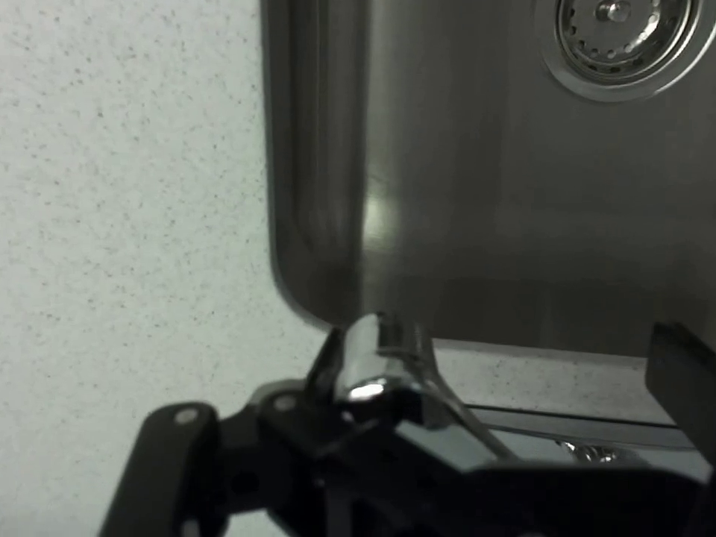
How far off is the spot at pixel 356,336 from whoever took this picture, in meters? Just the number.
0.141

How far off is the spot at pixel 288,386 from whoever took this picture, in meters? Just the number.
0.119

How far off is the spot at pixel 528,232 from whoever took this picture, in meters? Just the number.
0.405

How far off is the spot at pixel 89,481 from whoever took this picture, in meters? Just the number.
0.361

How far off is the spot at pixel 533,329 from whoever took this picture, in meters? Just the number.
0.327

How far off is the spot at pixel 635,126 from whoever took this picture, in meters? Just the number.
0.372

